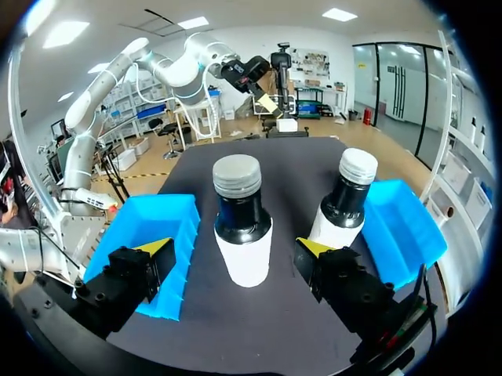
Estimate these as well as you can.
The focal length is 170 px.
Teleop here, how wide is the grey cap at column 236, row 172 so I can set the jaws? Report lengths in centimetres. 3.7 cm
Let's figure out how wide the bottle at column 243, row 225 is. Report lengths in centimetres. 5.6 cm
What's the distance from my viewpoint to the grey cap at column 236, row 172? Report lengths in centimetres. 12.6 cm
